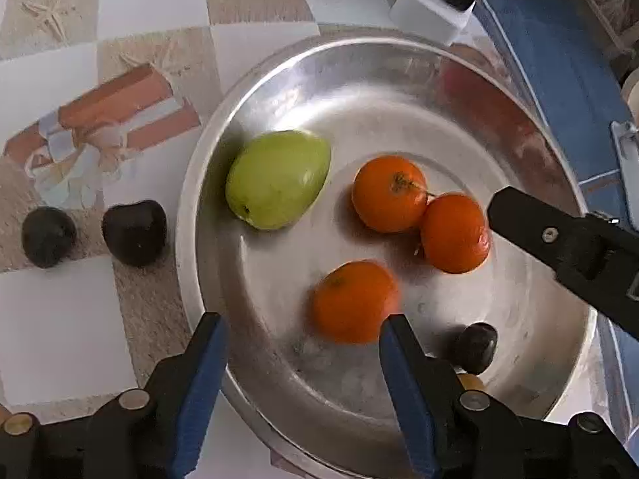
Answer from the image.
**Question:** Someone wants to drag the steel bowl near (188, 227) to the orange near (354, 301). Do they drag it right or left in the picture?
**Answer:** Right.

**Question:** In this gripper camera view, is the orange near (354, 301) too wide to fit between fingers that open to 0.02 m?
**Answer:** Yes.

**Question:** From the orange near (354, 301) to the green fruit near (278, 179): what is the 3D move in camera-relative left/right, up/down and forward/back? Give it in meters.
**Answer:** Left 0.031 m; up 0.051 m; back 0.001 m.

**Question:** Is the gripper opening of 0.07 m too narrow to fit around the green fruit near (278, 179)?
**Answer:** No.

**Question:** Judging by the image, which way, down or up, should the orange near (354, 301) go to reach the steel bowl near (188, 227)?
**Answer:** Up.

